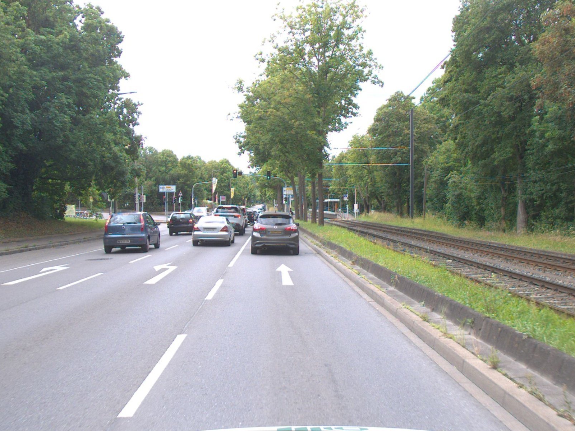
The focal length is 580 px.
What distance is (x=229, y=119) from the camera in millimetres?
38060

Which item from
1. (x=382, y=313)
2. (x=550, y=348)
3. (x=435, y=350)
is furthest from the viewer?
(x=382, y=313)

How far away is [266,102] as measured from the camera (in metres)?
45.5

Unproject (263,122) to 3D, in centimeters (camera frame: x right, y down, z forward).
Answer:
(-161, -596, 3897)

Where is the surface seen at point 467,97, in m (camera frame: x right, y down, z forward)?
(10.21, -6.42, 32.84)

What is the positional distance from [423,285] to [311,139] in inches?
1138

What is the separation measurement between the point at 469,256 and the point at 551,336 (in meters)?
16.4

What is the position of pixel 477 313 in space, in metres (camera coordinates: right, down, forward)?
(2.25, 1.11, 6.87)

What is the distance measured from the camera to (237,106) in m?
37.9

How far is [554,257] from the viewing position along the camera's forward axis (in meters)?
20.9

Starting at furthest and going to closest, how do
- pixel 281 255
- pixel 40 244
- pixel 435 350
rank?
pixel 40 244 → pixel 281 255 → pixel 435 350

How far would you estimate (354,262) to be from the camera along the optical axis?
15808 millimetres

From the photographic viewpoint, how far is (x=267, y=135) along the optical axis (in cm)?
3793

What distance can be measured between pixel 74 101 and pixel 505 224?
26993mm

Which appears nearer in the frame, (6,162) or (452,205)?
(6,162)

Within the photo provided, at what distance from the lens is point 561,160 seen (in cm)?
2924

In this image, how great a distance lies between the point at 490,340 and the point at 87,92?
94.9 ft

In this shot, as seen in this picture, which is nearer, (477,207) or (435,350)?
(435,350)

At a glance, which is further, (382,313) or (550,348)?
(382,313)

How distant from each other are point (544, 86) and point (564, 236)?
255 inches

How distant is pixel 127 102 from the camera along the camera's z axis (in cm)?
4524

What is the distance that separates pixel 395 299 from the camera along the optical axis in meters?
9.70

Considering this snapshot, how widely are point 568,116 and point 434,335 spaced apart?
22.9 m
